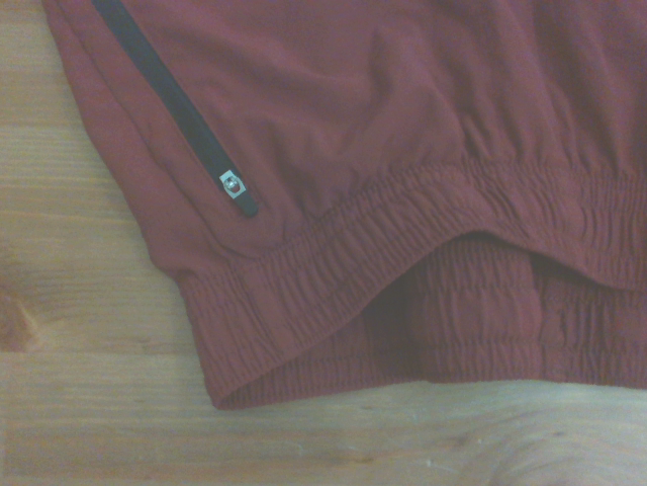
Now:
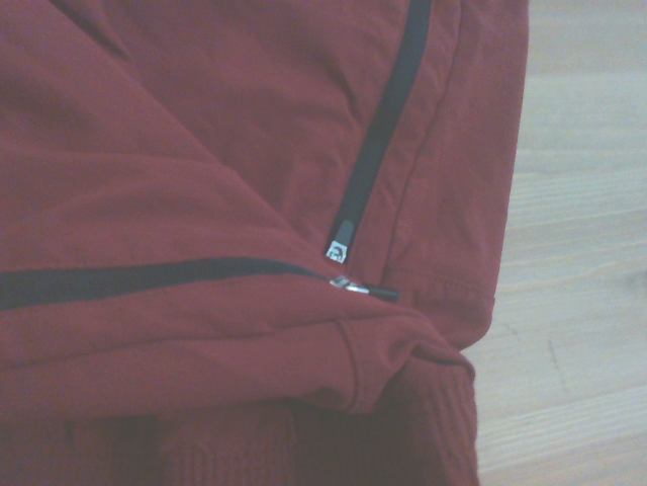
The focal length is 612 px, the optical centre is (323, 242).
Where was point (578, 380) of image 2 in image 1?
out of view
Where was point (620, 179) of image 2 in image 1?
out of view
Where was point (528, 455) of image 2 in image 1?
out of view
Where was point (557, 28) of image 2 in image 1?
out of view
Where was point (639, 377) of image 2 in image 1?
out of view
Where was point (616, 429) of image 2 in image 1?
out of view
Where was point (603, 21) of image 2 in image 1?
out of view
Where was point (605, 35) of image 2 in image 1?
out of view
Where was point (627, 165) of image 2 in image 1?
out of view
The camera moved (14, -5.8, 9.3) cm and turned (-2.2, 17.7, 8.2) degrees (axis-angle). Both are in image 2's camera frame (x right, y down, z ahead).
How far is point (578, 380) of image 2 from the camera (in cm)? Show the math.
Match in image 1: out of view, so can't triangulate
Depth by eye ≈ 32.7 cm
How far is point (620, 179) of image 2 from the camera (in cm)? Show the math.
Match in image 1: out of view, so can't triangulate
Depth by eye ≈ 36.9 cm
